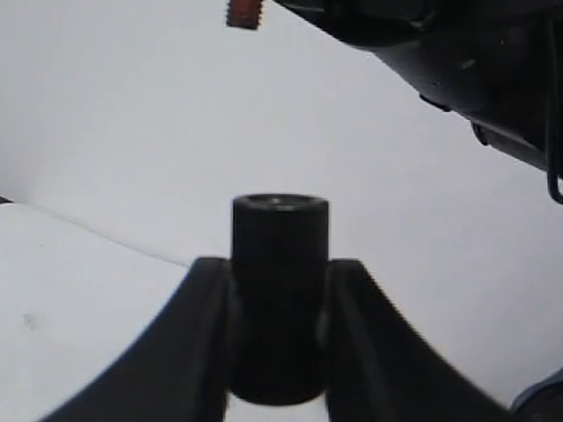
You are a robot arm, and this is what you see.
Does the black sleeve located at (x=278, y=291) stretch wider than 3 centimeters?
nope
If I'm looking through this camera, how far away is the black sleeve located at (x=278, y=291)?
106 millimeters from the camera.
